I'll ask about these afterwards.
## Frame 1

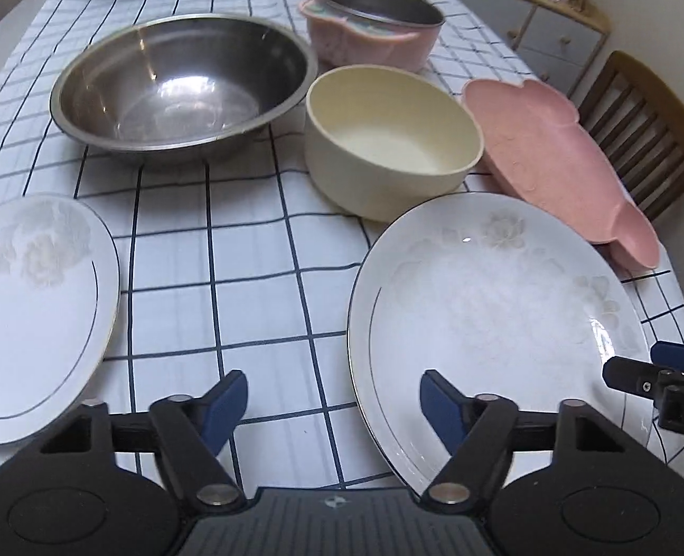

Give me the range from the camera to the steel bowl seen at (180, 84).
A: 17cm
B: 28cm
B: 28cm
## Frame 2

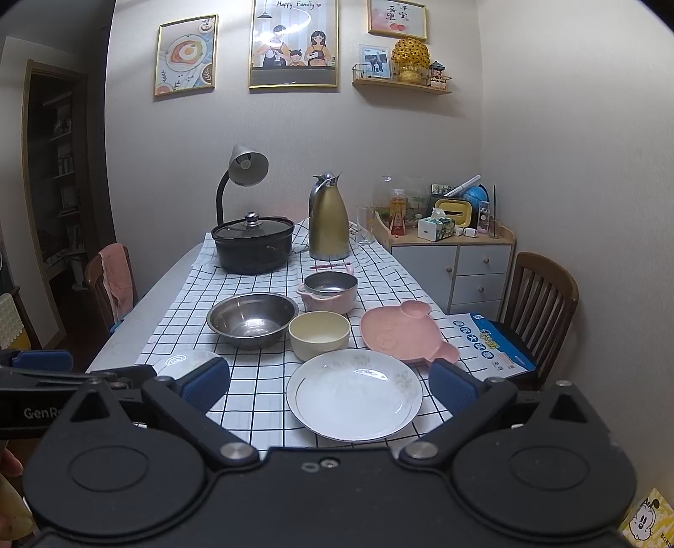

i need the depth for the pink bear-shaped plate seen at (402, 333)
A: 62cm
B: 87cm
A: 62cm
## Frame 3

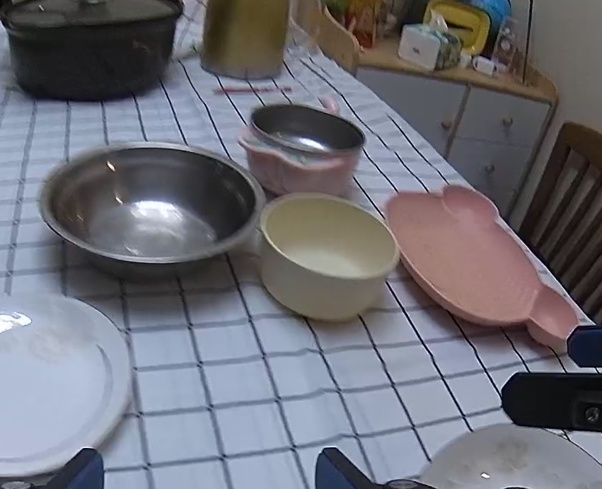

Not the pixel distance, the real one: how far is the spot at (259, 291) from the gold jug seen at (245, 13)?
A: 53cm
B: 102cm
A: 53cm
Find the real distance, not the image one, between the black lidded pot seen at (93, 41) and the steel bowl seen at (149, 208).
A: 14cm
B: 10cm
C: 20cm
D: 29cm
D: 29cm
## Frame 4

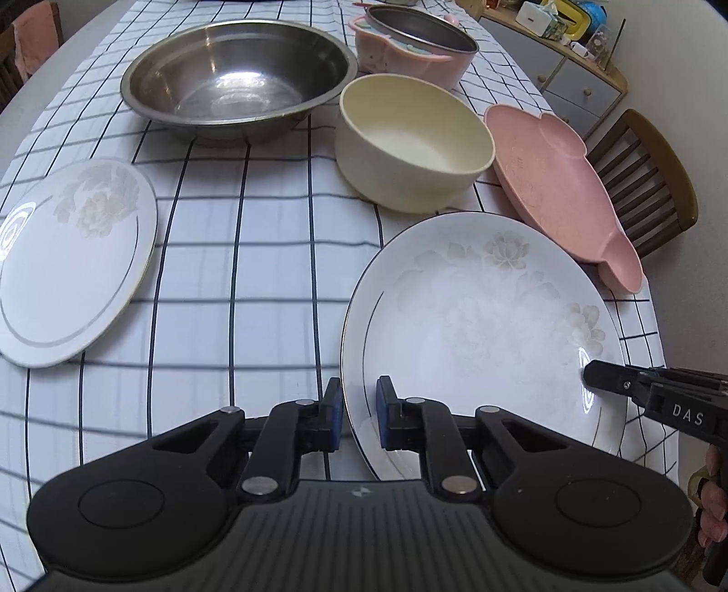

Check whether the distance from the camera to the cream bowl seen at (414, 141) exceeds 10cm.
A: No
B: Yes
B: Yes
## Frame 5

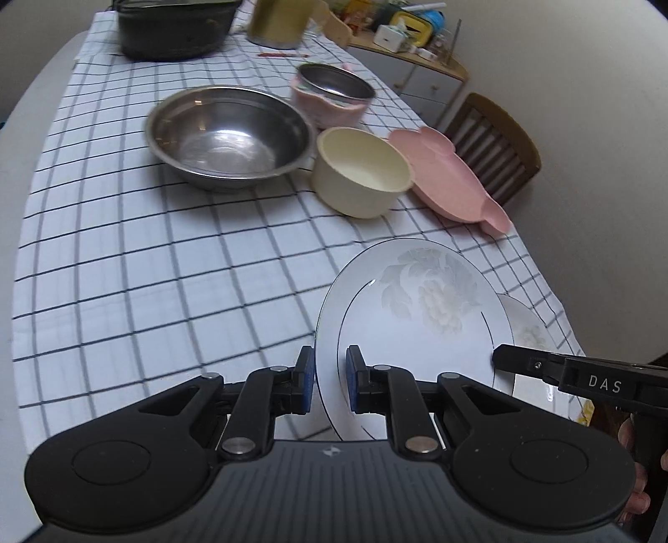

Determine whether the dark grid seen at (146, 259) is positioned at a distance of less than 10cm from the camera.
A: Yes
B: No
B: No
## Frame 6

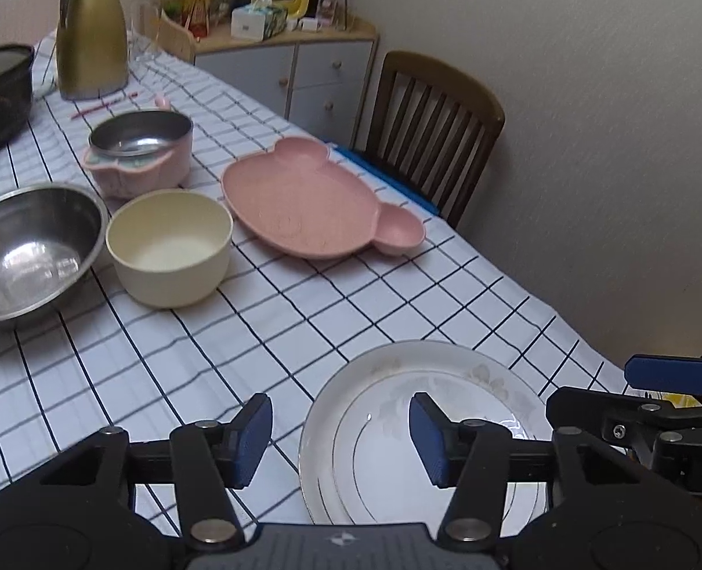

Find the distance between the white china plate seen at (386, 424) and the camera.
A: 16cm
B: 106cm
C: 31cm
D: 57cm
C: 31cm
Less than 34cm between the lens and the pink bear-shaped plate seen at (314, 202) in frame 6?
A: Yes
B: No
B: No
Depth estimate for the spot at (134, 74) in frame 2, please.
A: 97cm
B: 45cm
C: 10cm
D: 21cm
A: 97cm
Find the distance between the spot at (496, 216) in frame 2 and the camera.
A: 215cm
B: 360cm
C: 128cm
C: 128cm
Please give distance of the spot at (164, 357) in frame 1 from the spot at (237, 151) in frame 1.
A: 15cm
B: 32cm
A: 15cm
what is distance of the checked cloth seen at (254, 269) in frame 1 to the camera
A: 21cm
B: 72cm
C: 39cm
A: 21cm
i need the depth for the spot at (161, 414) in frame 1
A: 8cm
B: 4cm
A: 8cm
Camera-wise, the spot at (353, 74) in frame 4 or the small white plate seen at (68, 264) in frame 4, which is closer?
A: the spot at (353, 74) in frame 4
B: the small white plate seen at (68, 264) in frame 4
B: the small white plate seen at (68, 264) in frame 4
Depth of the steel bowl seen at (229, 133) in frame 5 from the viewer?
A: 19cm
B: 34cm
B: 34cm
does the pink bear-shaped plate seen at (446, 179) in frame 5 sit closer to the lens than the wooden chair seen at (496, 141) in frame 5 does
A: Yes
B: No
A: Yes
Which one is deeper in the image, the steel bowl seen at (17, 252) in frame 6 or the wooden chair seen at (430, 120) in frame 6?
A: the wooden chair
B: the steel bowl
A: the wooden chair
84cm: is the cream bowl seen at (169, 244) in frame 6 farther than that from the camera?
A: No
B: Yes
A: No
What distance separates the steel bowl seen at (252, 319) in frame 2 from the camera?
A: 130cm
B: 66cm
B: 66cm
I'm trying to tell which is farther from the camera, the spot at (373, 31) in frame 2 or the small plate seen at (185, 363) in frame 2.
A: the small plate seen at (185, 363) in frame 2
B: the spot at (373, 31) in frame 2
B: the spot at (373, 31) in frame 2
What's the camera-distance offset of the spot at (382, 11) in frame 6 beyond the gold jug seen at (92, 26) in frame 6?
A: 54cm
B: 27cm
A: 54cm
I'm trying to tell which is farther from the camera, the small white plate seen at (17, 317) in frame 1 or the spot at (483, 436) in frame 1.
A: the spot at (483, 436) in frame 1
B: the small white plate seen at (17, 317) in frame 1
B: the small white plate seen at (17, 317) in frame 1
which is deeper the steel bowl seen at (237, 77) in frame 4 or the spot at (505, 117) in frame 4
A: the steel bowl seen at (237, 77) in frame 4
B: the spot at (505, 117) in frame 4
B: the spot at (505, 117) in frame 4
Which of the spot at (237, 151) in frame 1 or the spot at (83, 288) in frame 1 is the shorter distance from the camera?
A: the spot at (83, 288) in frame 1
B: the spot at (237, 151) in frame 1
A: the spot at (83, 288) in frame 1
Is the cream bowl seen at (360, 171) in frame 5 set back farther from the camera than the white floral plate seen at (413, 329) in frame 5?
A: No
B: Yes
B: Yes
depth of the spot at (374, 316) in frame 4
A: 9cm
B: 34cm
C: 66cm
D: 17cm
D: 17cm
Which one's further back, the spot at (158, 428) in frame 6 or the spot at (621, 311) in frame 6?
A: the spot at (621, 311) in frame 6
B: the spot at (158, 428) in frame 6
A: the spot at (621, 311) in frame 6
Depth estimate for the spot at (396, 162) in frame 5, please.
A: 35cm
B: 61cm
A: 35cm
